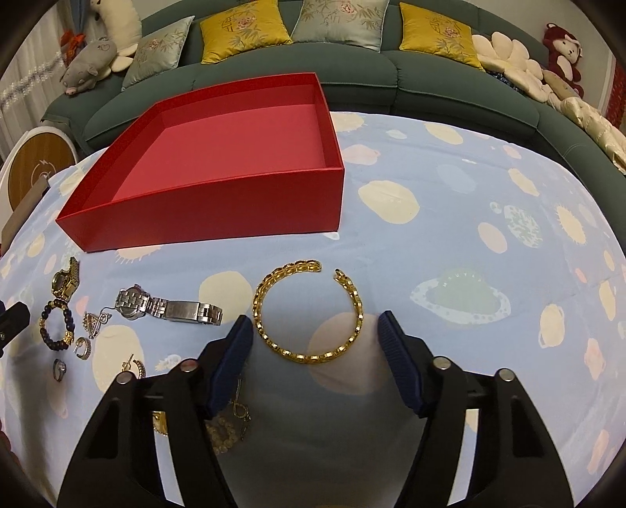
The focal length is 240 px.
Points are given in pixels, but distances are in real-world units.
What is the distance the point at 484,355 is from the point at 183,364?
0.490 ft

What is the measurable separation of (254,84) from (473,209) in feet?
0.976

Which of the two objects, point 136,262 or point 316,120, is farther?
point 316,120

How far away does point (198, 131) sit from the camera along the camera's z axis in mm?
263

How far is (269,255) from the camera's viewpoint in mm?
147

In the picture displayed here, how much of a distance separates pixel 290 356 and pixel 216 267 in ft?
0.239

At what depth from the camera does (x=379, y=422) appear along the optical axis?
90 mm

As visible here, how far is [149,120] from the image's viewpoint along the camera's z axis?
239 millimetres

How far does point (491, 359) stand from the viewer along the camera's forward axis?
100mm

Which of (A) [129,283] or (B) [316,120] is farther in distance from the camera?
(B) [316,120]

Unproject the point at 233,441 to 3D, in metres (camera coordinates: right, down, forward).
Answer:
(-0.038, 0.090, 0.085)

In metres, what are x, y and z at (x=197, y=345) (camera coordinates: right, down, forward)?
(-0.064, 0.050, 0.115)

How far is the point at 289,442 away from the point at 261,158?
8.66 inches

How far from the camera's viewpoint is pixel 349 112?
266 mm

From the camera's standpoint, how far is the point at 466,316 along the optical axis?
0.118m

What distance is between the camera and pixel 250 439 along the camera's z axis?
87 mm

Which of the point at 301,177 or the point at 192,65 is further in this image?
the point at 192,65
